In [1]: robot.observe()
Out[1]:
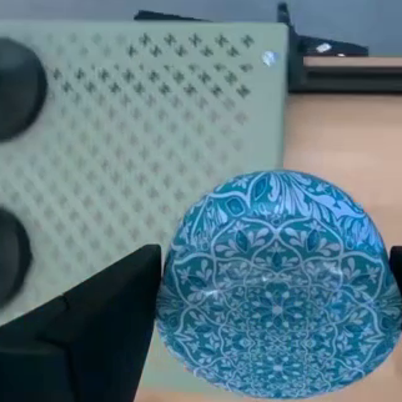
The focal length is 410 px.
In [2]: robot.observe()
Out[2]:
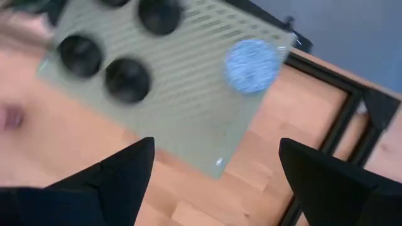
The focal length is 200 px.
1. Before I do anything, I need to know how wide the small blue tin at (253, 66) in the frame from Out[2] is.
2.4 inches
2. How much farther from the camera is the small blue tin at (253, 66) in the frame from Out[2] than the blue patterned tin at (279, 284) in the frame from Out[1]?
5.4 inches
